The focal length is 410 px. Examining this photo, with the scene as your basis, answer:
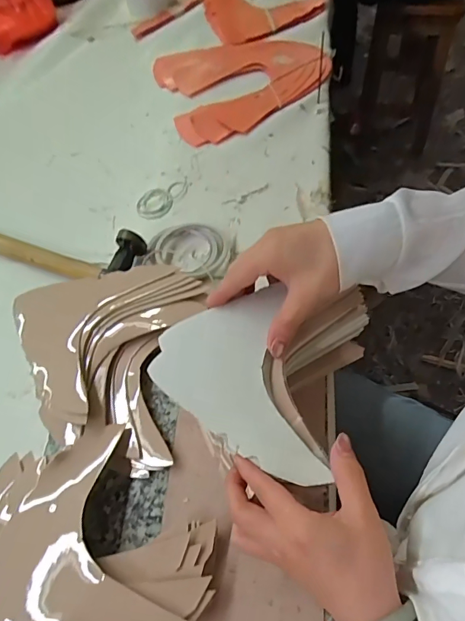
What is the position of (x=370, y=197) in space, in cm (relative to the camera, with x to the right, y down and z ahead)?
(54.8, -40.0, 168.5)

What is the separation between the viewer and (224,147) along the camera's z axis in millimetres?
691

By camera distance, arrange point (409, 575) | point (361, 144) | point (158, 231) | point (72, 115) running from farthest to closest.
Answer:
point (361, 144)
point (72, 115)
point (158, 231)
point (409, 575)

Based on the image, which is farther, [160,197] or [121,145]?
[121,145]

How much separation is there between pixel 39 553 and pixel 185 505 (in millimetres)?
120

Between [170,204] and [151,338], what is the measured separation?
0.25 meters

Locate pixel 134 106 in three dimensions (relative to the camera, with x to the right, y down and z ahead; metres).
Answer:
(-0.145, -0.301, 0.792)

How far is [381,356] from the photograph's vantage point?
1.21 metres

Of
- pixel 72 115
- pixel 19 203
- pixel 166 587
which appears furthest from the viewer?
pixel 72 115

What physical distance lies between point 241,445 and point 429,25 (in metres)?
1.61

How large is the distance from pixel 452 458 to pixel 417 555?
0.08m

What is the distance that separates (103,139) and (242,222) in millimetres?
286

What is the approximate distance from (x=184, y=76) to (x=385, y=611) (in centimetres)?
82.9

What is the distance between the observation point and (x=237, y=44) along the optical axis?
2.818 ft

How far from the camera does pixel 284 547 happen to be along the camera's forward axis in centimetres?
24.8

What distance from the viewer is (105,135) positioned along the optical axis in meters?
0.76

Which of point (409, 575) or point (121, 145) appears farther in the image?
point (121, 145)

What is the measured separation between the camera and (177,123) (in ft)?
2.46

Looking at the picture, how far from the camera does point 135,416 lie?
405 millimetres

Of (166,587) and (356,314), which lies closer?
(166,587)

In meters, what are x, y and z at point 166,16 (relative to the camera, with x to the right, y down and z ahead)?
(-0.105, -0.511, 0.955)

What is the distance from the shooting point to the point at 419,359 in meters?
1.18

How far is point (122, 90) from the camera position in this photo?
2.695 ft
